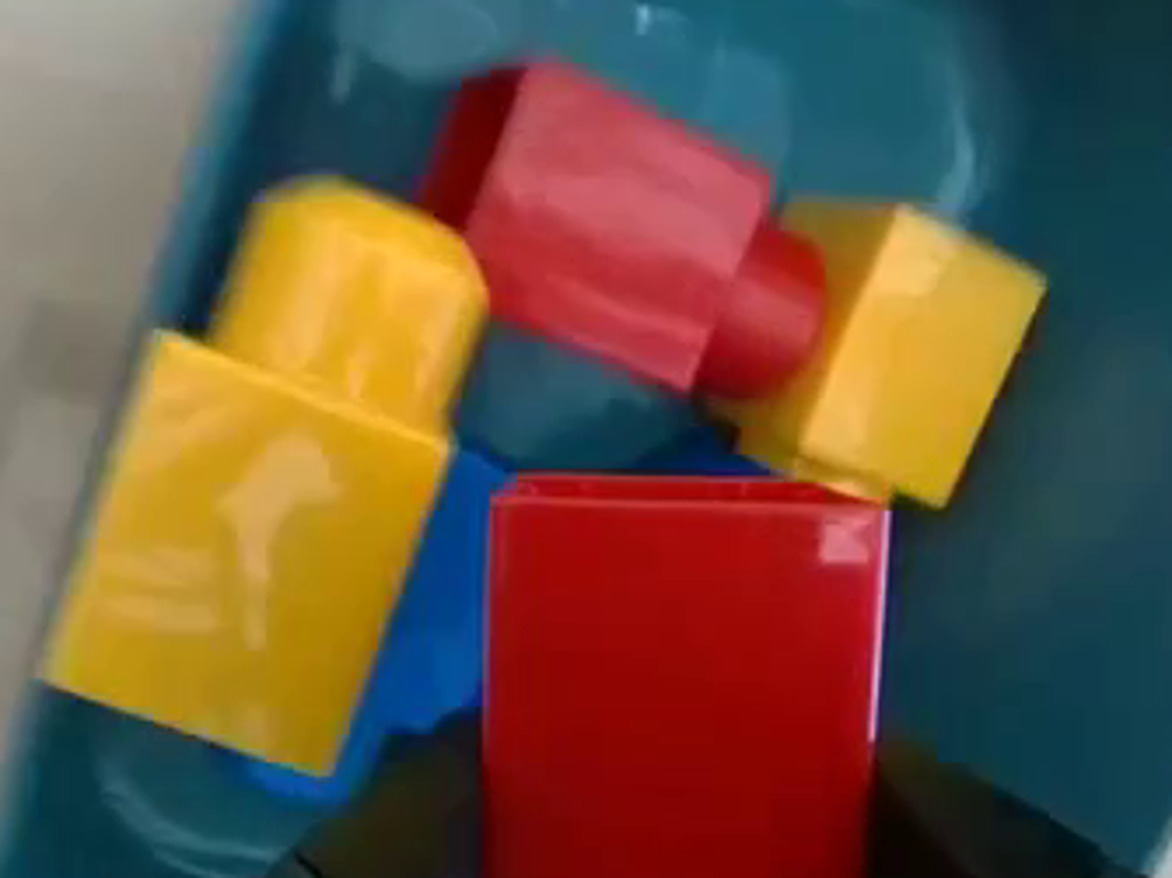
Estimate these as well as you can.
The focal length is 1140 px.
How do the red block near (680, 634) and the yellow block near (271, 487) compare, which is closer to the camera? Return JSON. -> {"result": "red block"}
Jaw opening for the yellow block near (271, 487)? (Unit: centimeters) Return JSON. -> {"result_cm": 3.1}
